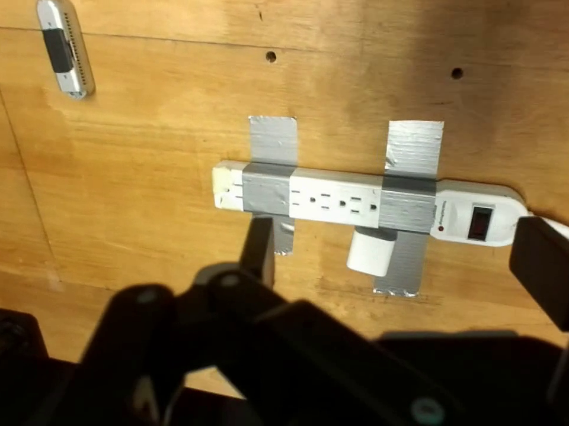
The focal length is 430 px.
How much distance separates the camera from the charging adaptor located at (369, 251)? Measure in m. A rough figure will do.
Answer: approx. 0.41 m
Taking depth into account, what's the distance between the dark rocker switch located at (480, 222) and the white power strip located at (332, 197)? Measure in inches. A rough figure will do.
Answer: approx. 5 in
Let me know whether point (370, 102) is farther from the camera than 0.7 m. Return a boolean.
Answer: false
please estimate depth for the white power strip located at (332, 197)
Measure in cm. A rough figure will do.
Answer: approx. 40 cm
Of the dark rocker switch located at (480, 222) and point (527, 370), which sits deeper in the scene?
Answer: the dark rocker switch located at (480, 222)
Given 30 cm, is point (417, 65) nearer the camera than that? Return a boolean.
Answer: false
